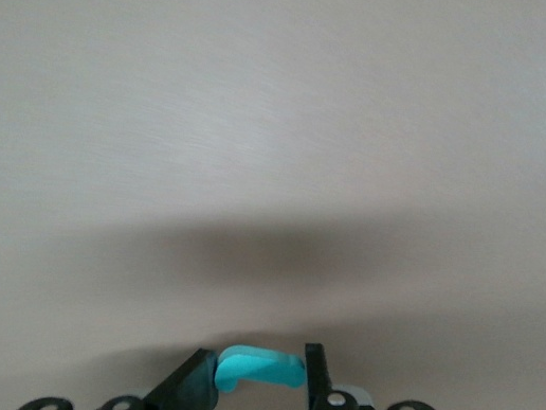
[request] At what distance from the camera does the spot at pixel 135,286 appear? A rough figure will do.
[reply] 0.18 m
[request] Checking: how far is the spot at pixel 367,119 from my camera right now? A rough figure will do.
[reply] 0.18 m
[request] How long would a straight line from the spot at pixel 367,119 to the spot at pixel 135,286 be? A rough figure will do.
[reply] 0.12 m
[request] Give the depth of the spot at pixel 188,226 relative to the camera. A rough figure will do.
[reply] 0.18 m
[request] What's the distance between the spot at pixel 404,302 and the spot at pixel 402,9? A rough figure will do.
[reply] 0.13 m
[request] Estimate depth: the spot at pixel 402,9. A rough figure will do.
[reply] 0.18 m
[request] What distance separates the spot at pixel 404,302 from the camera? A rough figure will do.
[reply] 0.19 m
[request] What's the depth of the spot at pixel 39,87 in this frame? A rough figure will do.
[reply] 0.17 m
